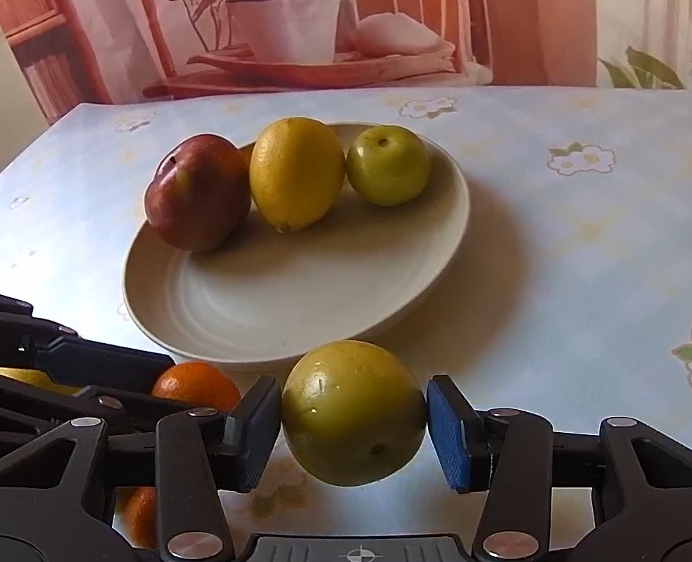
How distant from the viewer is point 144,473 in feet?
0.285

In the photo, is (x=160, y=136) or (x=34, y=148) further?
(x=34, y=148)

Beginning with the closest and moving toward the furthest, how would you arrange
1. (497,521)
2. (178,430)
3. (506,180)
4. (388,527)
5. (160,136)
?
(497,521)
(178,430)
(388,527)
(506,180)
(160,136)

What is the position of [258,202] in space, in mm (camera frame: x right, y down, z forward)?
(-49, -44, 296)

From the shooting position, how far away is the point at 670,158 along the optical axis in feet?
0.975

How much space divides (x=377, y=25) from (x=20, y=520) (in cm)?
54.6

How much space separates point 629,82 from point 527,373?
406mm

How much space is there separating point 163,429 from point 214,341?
0.598 ft

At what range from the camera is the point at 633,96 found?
36.0 cm

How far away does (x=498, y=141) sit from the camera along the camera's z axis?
348mm

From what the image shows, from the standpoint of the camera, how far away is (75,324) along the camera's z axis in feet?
1.018

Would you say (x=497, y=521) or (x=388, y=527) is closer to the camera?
(x=497, y=521)

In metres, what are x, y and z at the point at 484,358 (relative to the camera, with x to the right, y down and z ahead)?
(0.061, 0.035, 0.231)

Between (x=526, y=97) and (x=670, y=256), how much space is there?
0.642ft

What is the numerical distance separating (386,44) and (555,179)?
298 mm

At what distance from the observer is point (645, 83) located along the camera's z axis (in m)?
0.461

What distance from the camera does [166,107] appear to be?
1.735 feet

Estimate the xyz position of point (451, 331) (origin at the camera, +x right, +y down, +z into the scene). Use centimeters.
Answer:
(4.9, 2.4, 24.5)

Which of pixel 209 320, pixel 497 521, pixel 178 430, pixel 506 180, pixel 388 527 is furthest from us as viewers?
pixel 506 180

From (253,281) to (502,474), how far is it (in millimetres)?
234

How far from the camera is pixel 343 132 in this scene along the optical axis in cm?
34.8

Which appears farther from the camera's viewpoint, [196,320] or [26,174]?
[26,174]

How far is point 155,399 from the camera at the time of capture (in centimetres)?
16.5
